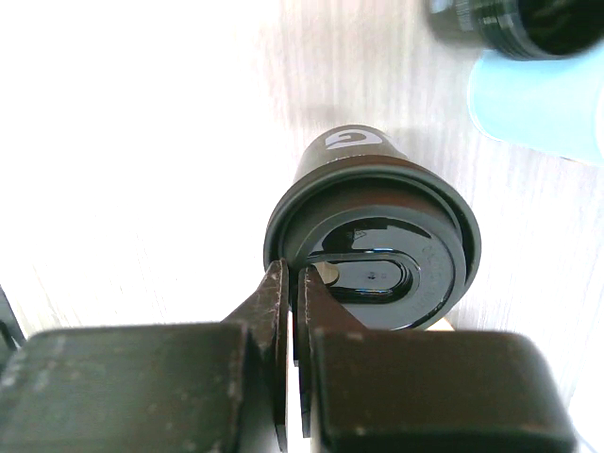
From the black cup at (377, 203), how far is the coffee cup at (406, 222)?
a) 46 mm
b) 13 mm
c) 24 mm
b) 13 mm

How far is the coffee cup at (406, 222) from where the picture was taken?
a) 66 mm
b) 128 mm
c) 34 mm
b) 128 mm

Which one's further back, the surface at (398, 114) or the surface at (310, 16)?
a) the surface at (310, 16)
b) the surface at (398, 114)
b) the surface at (398, 114)

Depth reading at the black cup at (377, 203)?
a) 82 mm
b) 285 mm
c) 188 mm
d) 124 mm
d) 124 mm

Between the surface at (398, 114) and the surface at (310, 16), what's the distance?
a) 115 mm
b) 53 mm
a) 115 mm

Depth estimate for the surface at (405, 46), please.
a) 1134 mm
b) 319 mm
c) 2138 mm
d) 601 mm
b) 319 mm

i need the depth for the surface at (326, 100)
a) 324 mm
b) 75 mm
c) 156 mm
a) 324 mm

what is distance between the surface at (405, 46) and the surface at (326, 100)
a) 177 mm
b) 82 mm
b) 82 mm

